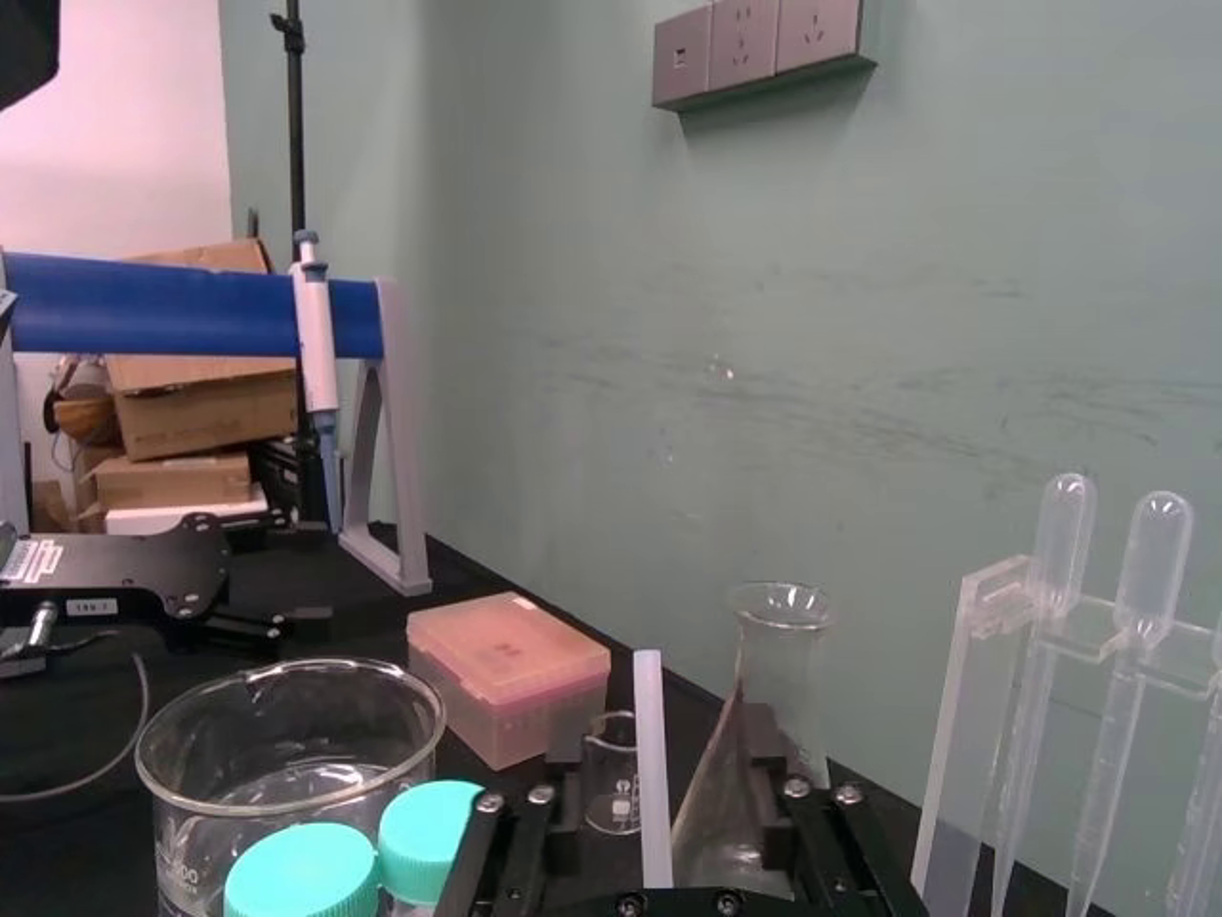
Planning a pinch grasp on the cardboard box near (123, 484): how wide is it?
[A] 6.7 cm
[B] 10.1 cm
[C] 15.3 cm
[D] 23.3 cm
B

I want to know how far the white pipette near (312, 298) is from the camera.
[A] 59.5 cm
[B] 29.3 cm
A

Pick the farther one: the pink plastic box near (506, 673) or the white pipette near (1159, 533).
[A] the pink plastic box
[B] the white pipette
A

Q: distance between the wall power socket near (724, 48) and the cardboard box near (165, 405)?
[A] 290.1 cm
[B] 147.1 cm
B

